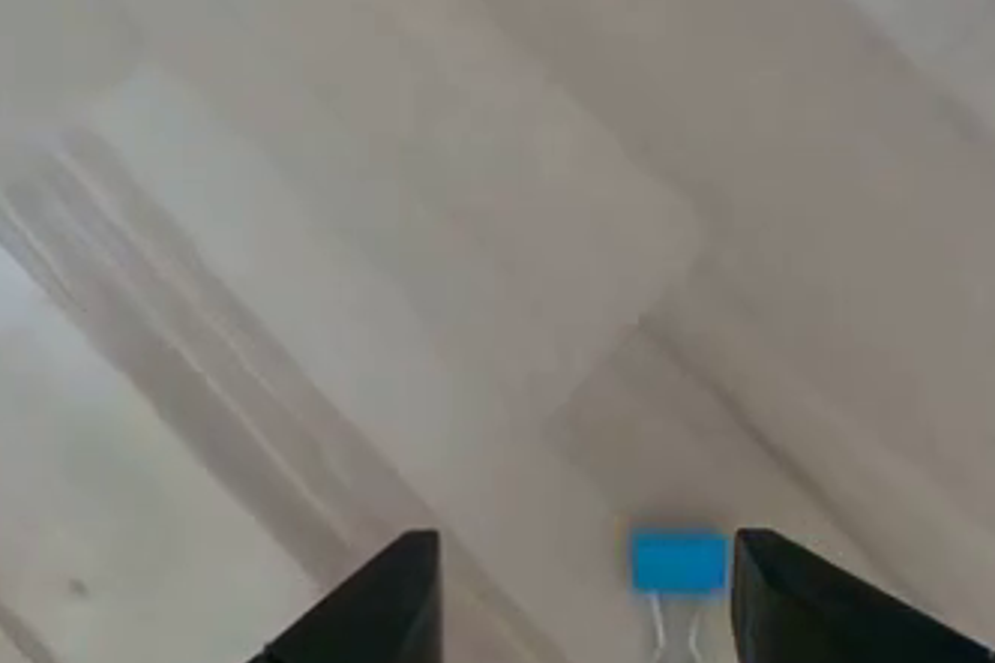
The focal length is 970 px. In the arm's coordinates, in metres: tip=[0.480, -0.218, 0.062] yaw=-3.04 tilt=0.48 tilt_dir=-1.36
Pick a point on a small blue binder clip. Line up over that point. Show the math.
Small blue binder clip: pixel (675, 565)
Spot straight below the gripper: (582, 547)
Error right in the image: about 0.016 m
Error up in the image: about -0.004 m
Image right, in the arm's axes = (cos(yaw), sin(yaw)) = (cos(-3.04), sin(-3.04)) = (-0.995, -0.101)
Image up, in the arm's axes = (-sin(yaw), cos(yaw)) = (0.101, -0.995)
Move = error right * image right + error up * image up = 0.016 * (-0.995, -0.101) + (-0.004) * (0.101, -0.995) = (-0.016, 0.002) m
New position = tip + move = (0.480, -0.218) + (-0.016, 0.002) = (0.464, -0.216) m
Length of the move = sqrt((-0.016)^2 + 0.002^2) = 0.016 m
Lined up before the move (within 0.02 m)? 0.016 < 0.02, so yes
